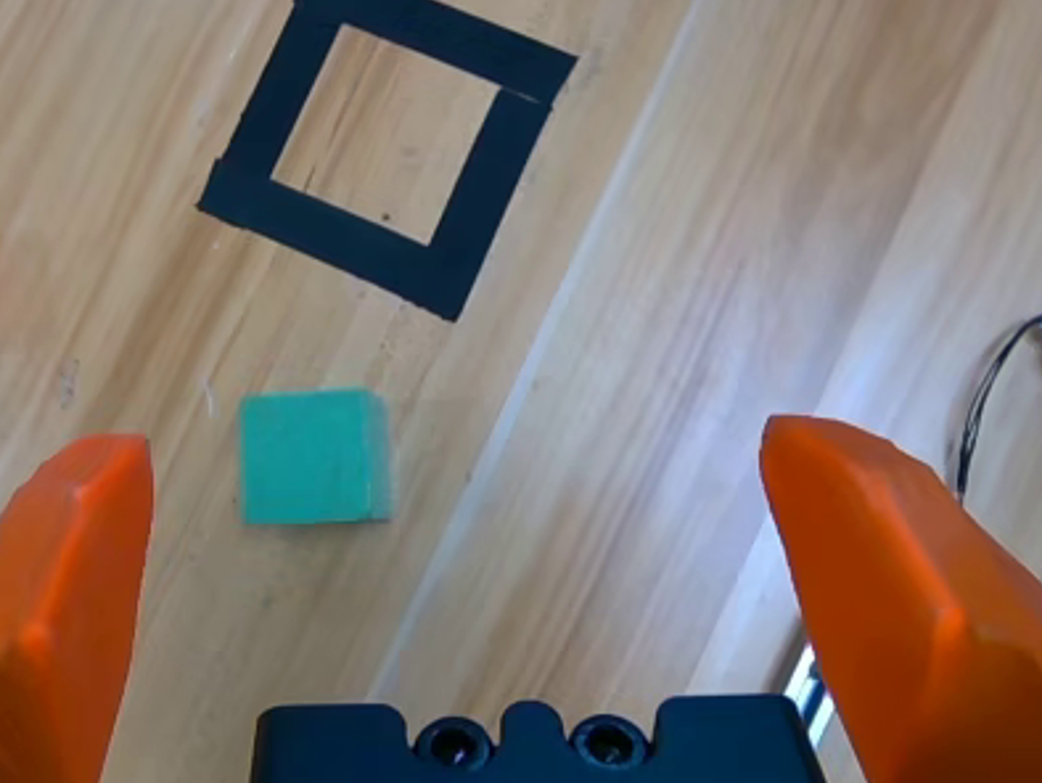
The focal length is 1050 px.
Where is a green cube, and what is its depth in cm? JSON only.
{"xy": [313, 448], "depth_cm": 31.6}
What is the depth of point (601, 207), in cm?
35.2
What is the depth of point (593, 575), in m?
0.340
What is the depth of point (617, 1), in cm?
35.8
